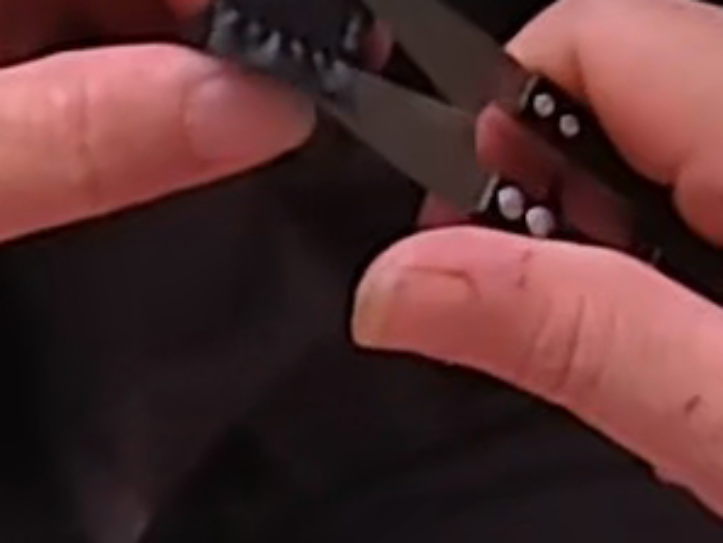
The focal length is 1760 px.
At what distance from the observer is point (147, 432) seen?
0.538 metres

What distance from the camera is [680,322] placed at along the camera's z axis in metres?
0.225

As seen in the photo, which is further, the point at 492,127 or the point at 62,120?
the point at 492,127

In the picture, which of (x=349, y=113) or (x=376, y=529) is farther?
(x=376, y=529)

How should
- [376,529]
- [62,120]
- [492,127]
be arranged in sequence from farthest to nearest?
[376,529] > [492,127] > [62,120]

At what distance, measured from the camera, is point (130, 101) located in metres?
0.215

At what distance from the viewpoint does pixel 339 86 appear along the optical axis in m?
0.219

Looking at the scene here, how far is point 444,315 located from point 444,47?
36 mm

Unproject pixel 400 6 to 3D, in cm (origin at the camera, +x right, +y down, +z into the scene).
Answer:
(0.5, -3.4, 22.7)

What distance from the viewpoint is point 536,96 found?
0.235 metres

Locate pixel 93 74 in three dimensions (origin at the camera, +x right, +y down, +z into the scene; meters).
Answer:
(-0.033, -0.024, 0.215)

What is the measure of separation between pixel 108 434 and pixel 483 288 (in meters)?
0.331

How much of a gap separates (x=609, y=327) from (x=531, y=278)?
0.038 feet

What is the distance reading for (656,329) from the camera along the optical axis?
0.732 ft

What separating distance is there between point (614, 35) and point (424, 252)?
0.038 m

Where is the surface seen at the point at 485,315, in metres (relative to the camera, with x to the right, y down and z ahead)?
(0.016, 0.006, 0.223)

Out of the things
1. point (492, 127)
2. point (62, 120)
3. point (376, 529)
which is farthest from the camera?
point (376, 529)

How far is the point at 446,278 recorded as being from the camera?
0.222 meters

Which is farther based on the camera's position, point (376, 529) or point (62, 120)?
point (376, 529)

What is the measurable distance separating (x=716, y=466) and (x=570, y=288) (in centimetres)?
2.9

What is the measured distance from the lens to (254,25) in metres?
0.215

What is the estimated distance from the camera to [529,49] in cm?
23.5
